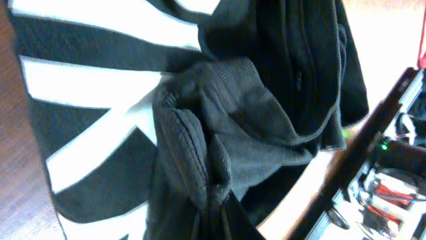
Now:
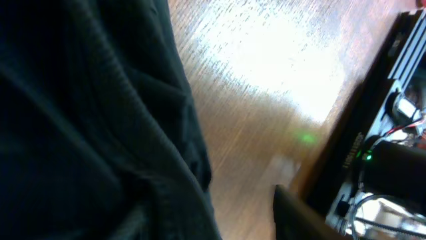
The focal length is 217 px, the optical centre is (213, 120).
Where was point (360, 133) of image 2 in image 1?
[378, 131]
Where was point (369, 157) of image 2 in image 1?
[385, 147]
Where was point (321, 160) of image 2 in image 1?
[352, 145]
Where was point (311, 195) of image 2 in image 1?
[342, 166]
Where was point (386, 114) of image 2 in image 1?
[394, 124]
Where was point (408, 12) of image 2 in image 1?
[412, 67]
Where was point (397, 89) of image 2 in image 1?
[403, 111]
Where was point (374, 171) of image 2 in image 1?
[386, 156]
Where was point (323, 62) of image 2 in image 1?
[370, 81]
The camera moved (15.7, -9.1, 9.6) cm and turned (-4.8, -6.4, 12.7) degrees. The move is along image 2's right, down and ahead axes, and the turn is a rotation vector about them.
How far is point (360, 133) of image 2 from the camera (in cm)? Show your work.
Match in image 1: (378, 131)
Lens distortion: small
With the camera's turn undone = (378, 131) rotated by (4.8, 6.4, -12.7) degrees = (417, 70)
Disparity in y = 70 - 133 = -63 px
Pixels from centre = 70 - 120 = -50 px
Depth = (focal length * move down - pixels from centre * move ahead) / disparity = (217 * (-9.1) - (-50) * 9.6) / (-63) = (-1974.7 - (-480)) / (-63) = -1494.7 / (-63) = 23.7 cm
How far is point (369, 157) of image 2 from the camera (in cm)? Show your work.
Match in image 1: (385, 147)
Lens distortion: small
With the camera's turn undone = (385, 147) rotated by (4.8, 6.4, -12.7) degrees = (428, 85)
Disparity in y = 85 - 157 = -72 px
Pixels from centre = 85 - 120 = -35 px
Depth = (focal length * move down - pixels from centre * move ahead) / disparity = (217 * (-9.1) - (-35) * 9.6) / (-72) = (-1974.7 - (-336)) / (-72) = -1638.7 / (-72) = 22.8 cm
